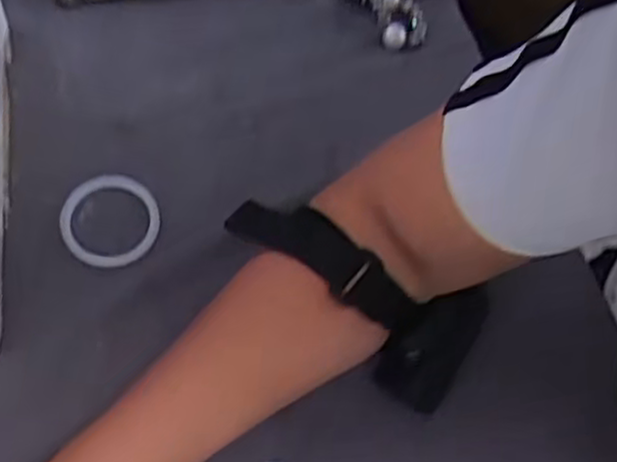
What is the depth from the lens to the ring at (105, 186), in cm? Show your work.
Edge pixels: (58, 221), (160, 221)
Actual size across the view ~ 6.1 cm
Size in the image = 160 - 58 = 102 px
Focal length ~ 770 px
Distance = focal length * actual size / size in the image = 770 * 6.1 / 102 = 46.0 cm
